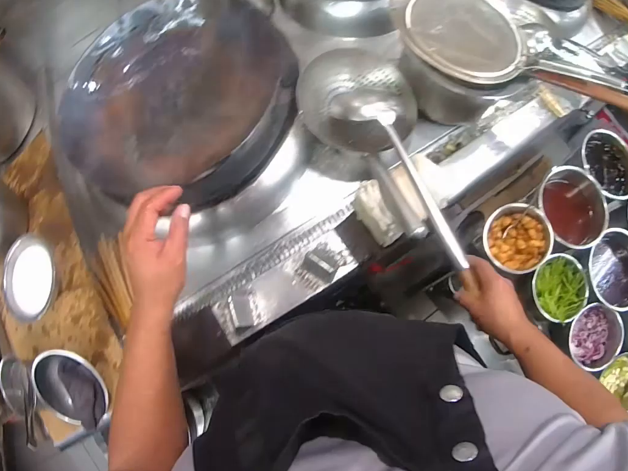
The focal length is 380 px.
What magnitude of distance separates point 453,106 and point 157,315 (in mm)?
737

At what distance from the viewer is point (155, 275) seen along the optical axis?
35.7cm

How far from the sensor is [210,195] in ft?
2.034

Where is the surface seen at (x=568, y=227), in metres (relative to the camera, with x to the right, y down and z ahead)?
(0.506, -0.001, 0.632)

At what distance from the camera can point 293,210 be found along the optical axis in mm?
740

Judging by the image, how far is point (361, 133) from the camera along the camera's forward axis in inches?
28.62

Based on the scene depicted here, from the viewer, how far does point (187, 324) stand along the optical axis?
2.084 feet

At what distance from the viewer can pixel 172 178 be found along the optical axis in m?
0.560

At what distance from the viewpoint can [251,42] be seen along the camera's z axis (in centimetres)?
62.0

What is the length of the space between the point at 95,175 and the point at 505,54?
2.633 ft

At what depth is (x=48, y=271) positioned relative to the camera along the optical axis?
0.580 metres

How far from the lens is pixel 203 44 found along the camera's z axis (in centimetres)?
65.1

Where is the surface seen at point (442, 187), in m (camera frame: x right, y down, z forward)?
(0.225, -0.082, 0.630)

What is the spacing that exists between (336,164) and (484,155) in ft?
0.977

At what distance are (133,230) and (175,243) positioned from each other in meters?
0.047

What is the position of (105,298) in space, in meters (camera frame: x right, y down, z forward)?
(-0.386, 0.127, 0.611)
